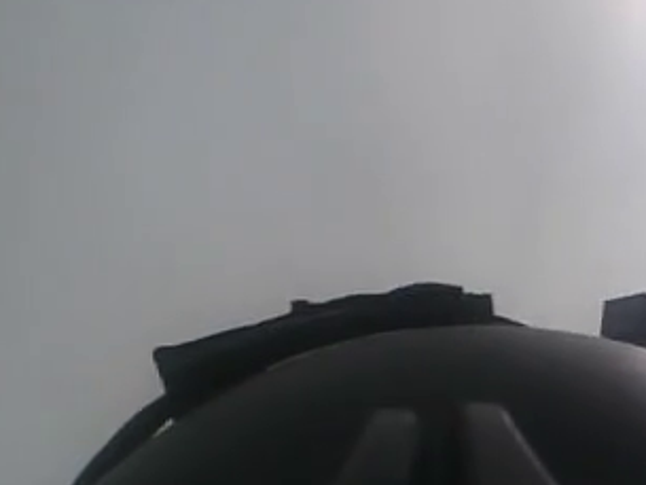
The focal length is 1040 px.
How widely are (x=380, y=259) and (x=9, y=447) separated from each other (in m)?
0.28

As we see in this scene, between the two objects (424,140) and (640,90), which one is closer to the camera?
(424,140)

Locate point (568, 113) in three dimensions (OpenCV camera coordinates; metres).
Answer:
(0.214, -0.113, 0.896)

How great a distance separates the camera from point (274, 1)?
595mm

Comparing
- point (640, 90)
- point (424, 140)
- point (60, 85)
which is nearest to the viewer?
point (60, 85)

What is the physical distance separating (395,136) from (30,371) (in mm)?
298

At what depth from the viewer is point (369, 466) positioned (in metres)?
0.10

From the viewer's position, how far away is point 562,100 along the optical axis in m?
0.88

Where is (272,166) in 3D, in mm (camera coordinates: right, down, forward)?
(-29, -44, 616)

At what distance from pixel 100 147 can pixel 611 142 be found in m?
0.59

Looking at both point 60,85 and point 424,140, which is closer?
point 60,85

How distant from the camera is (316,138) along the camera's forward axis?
64.4cm

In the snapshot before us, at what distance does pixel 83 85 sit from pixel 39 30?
3.3 centimetres

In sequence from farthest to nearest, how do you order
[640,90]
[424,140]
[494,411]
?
[640,90] > [424,140] > [494,411]

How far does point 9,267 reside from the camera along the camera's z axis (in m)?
0.49

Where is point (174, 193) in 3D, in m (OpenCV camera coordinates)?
(-0.077, -0.025, 0.561)

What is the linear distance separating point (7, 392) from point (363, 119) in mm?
284

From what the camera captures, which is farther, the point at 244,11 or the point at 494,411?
the point at 244,11

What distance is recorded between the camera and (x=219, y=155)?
1.908ft

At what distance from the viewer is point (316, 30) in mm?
627

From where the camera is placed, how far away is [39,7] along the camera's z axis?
1.593 ft

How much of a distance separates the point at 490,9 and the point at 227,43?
0.27 meters

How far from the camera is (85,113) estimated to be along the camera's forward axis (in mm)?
513
